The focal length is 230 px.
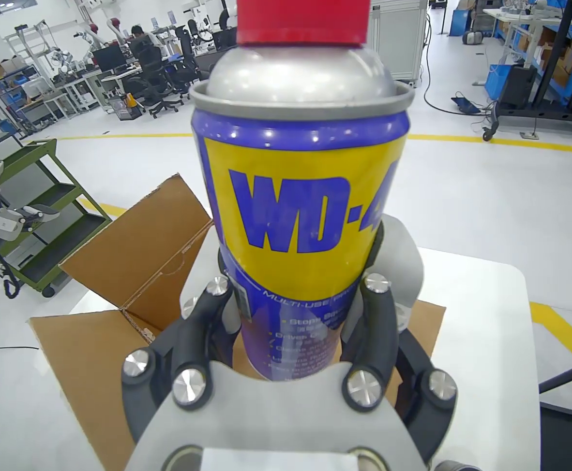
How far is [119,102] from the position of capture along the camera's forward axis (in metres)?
3.81

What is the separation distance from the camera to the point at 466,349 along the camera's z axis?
1.263 feet

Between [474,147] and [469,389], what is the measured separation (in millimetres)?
2079

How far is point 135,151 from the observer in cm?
282.6

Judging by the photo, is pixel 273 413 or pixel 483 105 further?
pixel 483 105

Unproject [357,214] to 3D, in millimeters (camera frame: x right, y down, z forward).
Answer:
(20, -6, 66)

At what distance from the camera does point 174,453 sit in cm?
4.7

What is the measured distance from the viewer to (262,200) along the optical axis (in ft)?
0.20

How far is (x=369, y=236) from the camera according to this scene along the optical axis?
0.08 meters

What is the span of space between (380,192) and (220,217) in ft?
0.16

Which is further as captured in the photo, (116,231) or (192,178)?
(192,178)

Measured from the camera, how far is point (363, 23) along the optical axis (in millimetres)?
52

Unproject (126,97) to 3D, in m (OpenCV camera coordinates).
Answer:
(-2.796, -2.409, 3.789)

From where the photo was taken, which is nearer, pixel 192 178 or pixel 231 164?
pixel 231 164

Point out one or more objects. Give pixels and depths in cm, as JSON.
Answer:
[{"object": "table", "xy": [474, 310], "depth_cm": 42.1}, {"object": "box", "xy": [127, 273], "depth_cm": 37.7}, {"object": "can", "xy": [300, 186], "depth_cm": 5.7}]

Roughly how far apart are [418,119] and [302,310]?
2.75 m

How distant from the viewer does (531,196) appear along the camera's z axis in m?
1.32

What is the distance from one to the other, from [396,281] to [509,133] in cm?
264.1
